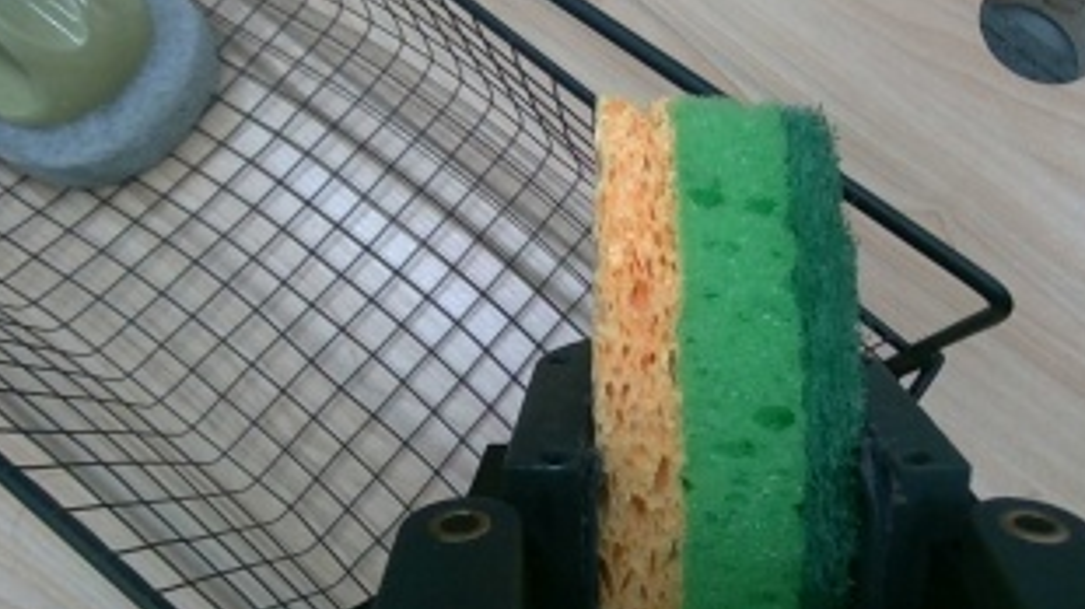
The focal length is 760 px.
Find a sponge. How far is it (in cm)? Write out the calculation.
Position in the image: (726, 274)
Opposite edges: (595, 433), (854, 435)
Span in pixels = sqrt((854 - 595)^2 + (435 - 433)^2) = 259 px
Actual span: about 2.7 cm
Distance from the camera = focal length * actual span / span in pixels = 760 * 2.7 / 259 = 7.9 cm
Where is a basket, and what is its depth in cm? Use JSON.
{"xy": [222, 344], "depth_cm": 23.9}
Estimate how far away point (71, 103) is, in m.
0.225
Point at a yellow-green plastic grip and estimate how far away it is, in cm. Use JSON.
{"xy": [26, 19], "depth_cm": 21.3}
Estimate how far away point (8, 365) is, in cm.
23.0
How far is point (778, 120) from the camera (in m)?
0.087
